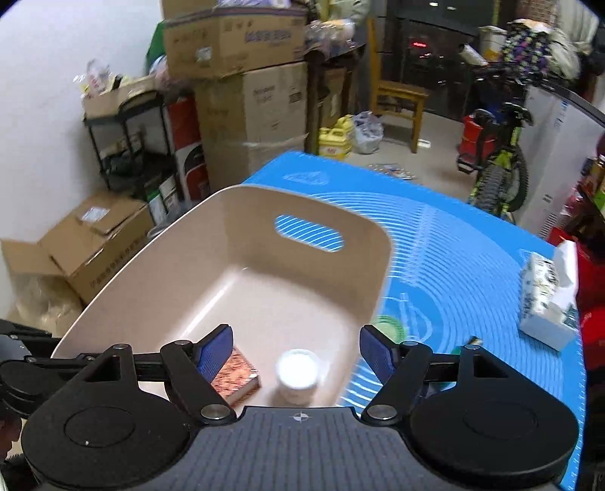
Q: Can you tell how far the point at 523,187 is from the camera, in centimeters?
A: 102.5 centimeters, roughly.
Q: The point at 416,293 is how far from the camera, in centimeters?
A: Maybe 35.2 centimeters.
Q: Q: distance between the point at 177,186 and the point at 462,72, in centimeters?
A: Just about 288.6 centimeters.
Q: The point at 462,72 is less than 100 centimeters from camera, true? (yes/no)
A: no
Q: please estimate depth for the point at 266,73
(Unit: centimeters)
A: 78.7 centimeters or so.
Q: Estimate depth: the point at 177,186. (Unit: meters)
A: 1.068 meters, roughly.
